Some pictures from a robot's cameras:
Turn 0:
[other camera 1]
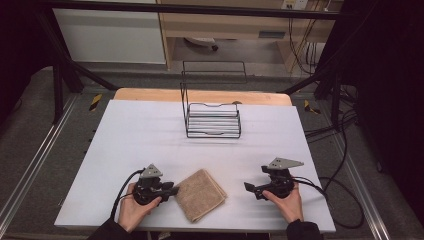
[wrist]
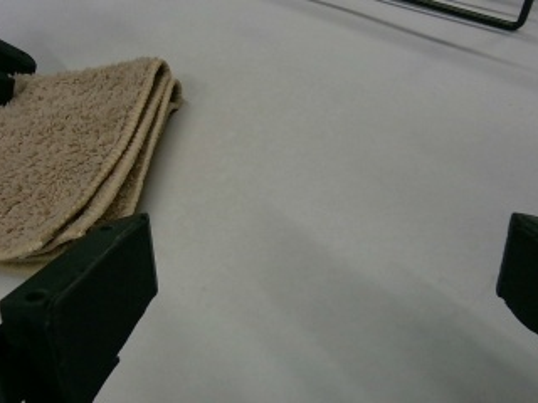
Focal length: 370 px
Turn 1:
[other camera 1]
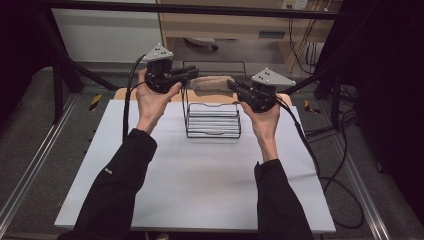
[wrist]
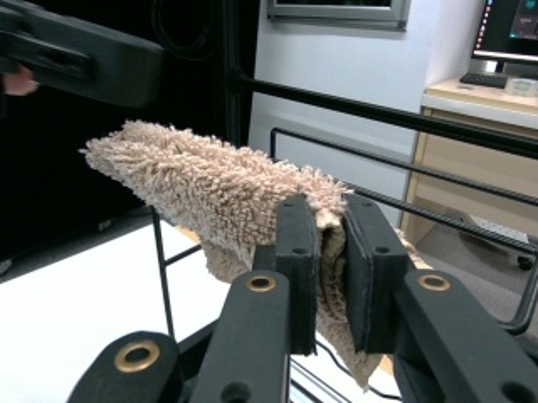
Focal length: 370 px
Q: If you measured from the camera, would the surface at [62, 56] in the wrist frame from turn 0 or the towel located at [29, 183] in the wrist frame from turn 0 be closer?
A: The towel located at [29, 183] in the wrist frame from turn 0.
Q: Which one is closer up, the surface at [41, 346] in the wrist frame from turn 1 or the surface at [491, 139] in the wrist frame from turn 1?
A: The surface at [41, 346] in the wrist frame from turn 1.
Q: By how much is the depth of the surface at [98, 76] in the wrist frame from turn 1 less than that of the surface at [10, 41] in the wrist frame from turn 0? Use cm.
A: 18.1 cm.
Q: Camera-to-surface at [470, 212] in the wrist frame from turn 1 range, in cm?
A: 128.0 cm.
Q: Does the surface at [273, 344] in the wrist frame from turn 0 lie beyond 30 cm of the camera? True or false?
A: False.
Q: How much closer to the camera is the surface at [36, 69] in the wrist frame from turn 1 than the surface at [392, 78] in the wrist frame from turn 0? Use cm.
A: 5.0 cm.
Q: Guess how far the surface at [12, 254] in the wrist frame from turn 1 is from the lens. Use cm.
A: 143.9 cm.
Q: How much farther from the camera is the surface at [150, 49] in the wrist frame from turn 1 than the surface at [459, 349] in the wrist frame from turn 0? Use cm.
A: 3.3 cm.
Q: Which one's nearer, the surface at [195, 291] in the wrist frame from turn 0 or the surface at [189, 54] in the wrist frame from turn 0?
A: The surface at [195, 291] in the wrist frame from turn 0.
